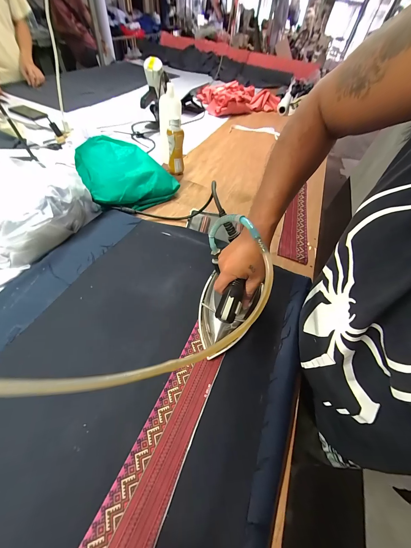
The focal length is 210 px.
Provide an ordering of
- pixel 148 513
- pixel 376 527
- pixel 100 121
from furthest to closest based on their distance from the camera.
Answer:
pixel 100 121 > pixel 376 527 > pixel 148 513

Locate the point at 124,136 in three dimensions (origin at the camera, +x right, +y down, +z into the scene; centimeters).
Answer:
(-37.5, -63.9, 98.7)

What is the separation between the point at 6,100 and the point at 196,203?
119.4 cm

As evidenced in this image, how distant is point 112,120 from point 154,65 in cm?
44.5

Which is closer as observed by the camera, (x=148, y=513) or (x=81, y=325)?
(x=148, y=513)

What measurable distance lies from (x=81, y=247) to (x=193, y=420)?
1.487 ft

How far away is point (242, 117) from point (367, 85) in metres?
1.328

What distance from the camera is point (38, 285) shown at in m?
0.469

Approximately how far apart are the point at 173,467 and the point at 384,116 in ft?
1.744

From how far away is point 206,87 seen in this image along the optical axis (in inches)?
53.00

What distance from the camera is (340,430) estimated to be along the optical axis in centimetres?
37.4

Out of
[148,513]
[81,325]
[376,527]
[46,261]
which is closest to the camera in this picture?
[148,513]

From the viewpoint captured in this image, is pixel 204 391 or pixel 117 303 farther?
pixel 117 303

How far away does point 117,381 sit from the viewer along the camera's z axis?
19.1 centimetres

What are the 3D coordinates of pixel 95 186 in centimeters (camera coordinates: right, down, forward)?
(-31.9, -25.3, 61.7)

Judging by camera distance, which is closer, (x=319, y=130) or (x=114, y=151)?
(x=319, y=130)

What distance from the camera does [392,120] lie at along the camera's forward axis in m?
0.249

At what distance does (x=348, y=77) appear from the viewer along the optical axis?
0.256 m

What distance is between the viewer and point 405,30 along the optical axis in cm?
20.2

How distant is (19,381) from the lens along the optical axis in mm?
153

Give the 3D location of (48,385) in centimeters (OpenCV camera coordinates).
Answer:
(-12.0, 8.5, 16.2)

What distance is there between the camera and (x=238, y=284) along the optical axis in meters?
0.352

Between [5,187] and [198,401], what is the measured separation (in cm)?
64.3
